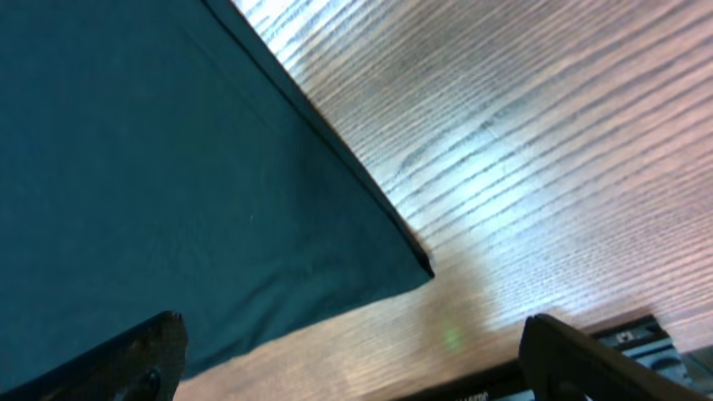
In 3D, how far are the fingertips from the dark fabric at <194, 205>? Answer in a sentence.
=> From the end effector fingertips to the dark fabric at <194, 205> it is 162 mm.
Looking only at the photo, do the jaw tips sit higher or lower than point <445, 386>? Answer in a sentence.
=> In the photo, the jaw tips appear higher than point <445, 386>.
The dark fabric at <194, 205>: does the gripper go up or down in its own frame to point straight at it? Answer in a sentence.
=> In the gripper's own frame, the vertical direction toward the dark fabric at <194, 205> is down.
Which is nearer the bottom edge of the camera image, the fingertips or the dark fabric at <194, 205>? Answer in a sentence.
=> The fingertips are nearer the bottom of the camera image than the dark fabric at <194, 205>.
